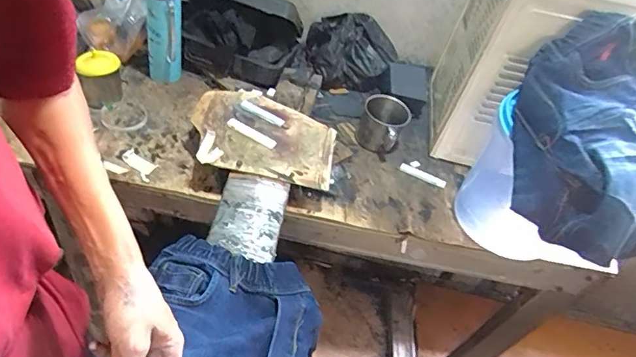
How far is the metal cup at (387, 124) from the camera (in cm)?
85.1
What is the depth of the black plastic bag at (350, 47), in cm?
95.2
